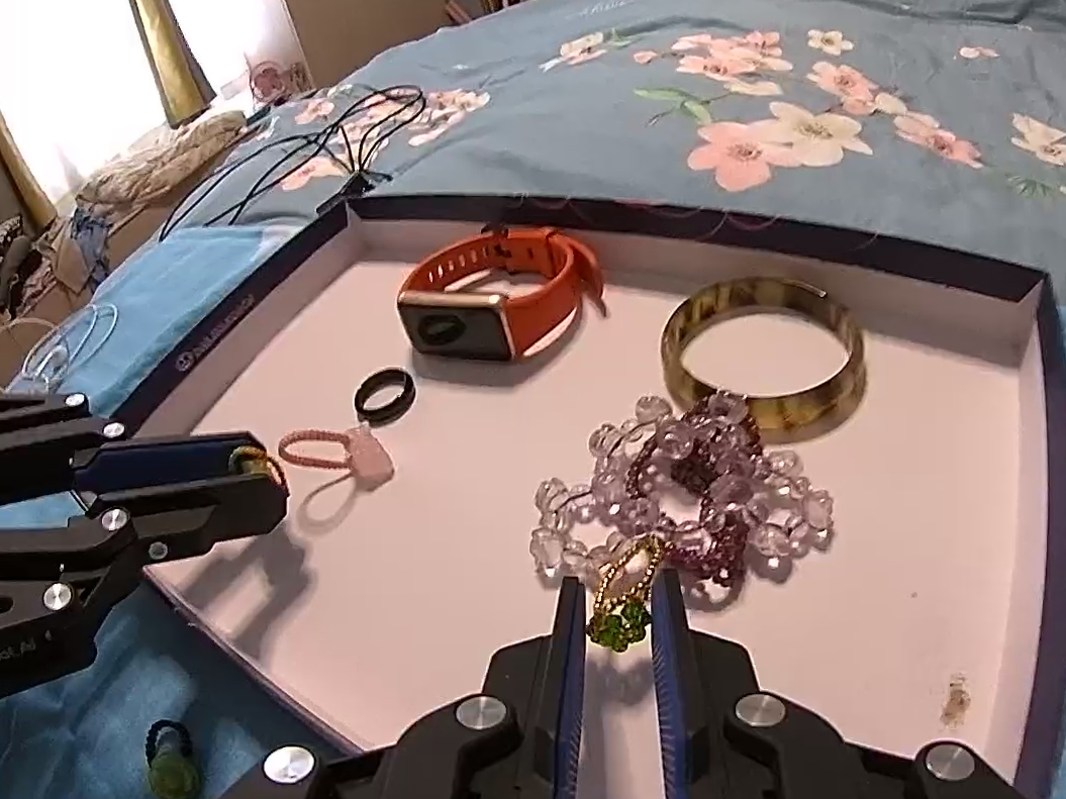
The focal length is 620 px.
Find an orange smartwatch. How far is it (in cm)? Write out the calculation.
Location: (456, 324)
Edges: (407, 333), (595, 257)
Span in the image = sqrt((595 - 407)^2 + (333 - 257)^2) = 203 px
Physical span ≈ 7.0 cm
Depth = focal length * physical span / span in the image = 620 * 7.0 / 203 = 21.4 cm
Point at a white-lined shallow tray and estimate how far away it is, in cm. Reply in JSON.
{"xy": [371, 611], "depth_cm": 15.0}
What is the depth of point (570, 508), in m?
0.159
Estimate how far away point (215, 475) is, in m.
0.151
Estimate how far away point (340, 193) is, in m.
0.592
